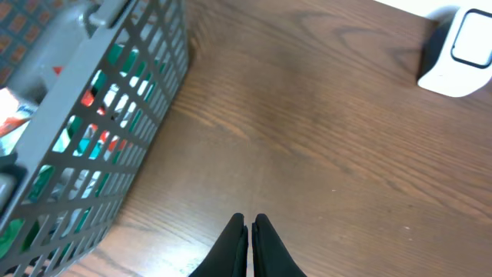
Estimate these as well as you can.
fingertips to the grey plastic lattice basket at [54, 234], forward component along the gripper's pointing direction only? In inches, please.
3.0 in
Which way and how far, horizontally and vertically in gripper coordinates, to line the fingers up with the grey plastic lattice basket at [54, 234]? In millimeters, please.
left: 159 mm; down: 88 mm
